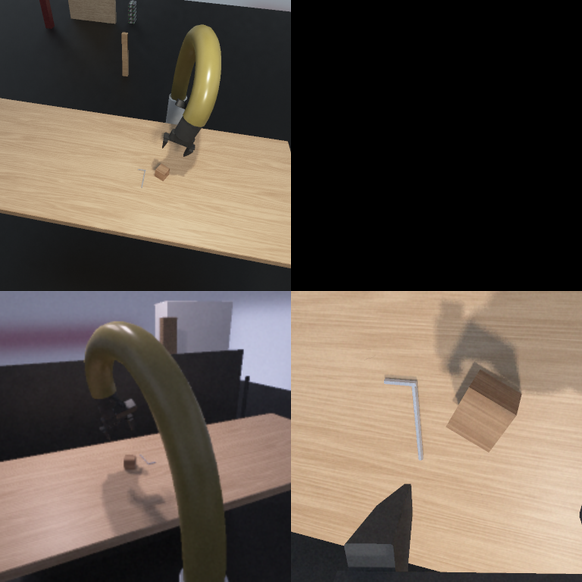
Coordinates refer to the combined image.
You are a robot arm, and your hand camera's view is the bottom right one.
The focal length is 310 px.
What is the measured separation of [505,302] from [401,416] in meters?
0.138

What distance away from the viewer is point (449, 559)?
0.388 meters

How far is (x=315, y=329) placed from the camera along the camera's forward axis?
28.4 cm

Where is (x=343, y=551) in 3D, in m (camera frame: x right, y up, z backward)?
(-0.235, -0.290, -0.793)

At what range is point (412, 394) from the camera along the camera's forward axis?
0.918ft

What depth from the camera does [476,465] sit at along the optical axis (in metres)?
0.302

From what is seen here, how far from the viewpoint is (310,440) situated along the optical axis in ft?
1.180

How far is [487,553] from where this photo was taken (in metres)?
0.360

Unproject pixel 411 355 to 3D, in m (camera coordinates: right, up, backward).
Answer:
(-0.021, 0.069, -0.266)

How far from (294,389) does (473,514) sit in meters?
0.230

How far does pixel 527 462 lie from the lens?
28.3cm

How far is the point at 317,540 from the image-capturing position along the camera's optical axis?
2.713 feet
